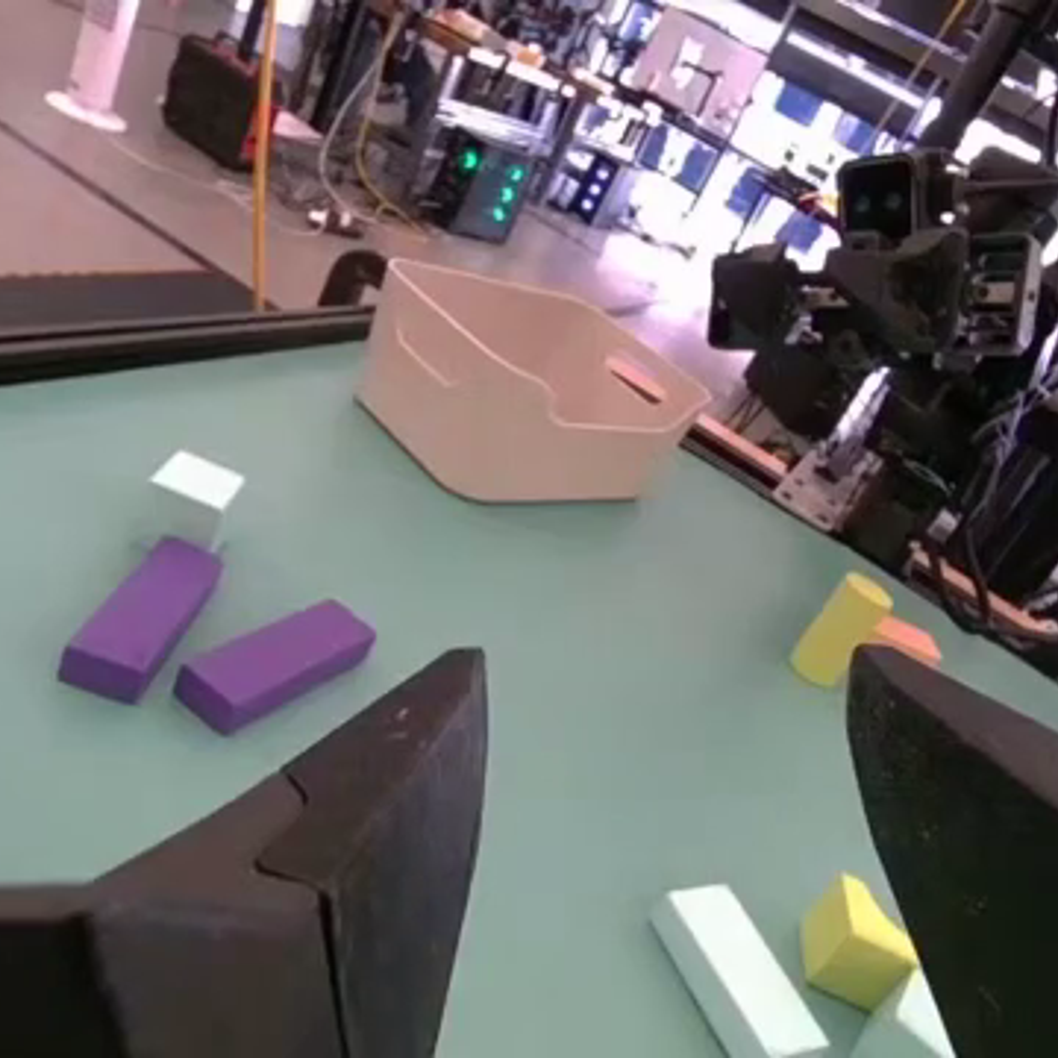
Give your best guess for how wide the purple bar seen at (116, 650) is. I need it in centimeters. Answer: About 2.7 centimeters across.
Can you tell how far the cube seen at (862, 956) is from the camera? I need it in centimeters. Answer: I'd say 32.0 centimeters.
